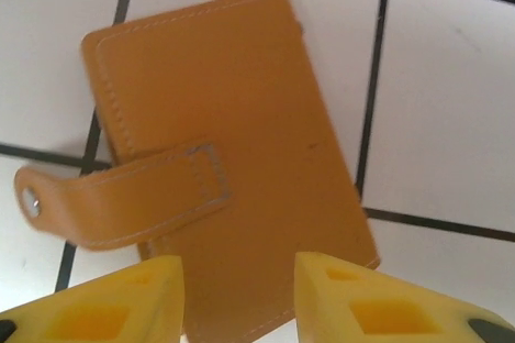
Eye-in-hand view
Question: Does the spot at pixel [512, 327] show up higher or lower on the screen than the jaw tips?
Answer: Lower

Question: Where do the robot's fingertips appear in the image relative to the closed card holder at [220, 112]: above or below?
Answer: Below

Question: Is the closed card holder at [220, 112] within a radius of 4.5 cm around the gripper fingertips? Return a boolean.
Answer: False

